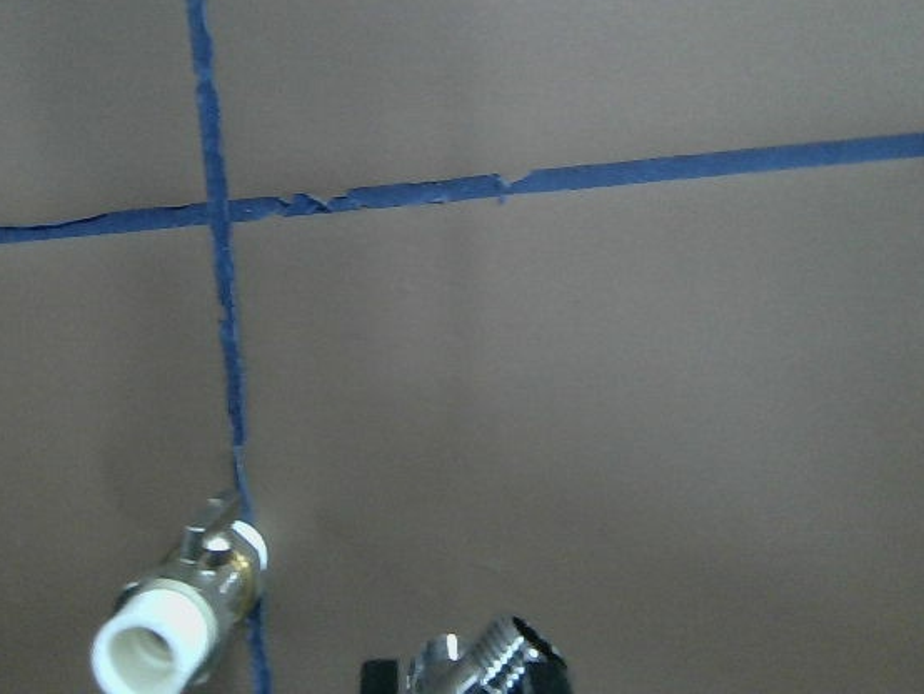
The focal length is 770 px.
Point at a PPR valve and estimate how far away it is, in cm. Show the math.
Location: (162, 643)
Endpoints: (143, 576), (230, 631)
Span in pixels = √((230 − 143)² + (631 − 576)²) = 103 px
Physical span ≈ 3.8 cm
Distance = focal length × physical span / span in pixels = 770 × 3.8 / 103 = 28.4 cm
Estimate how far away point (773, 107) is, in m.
0.324
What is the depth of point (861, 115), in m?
0.320
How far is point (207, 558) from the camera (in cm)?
29.7
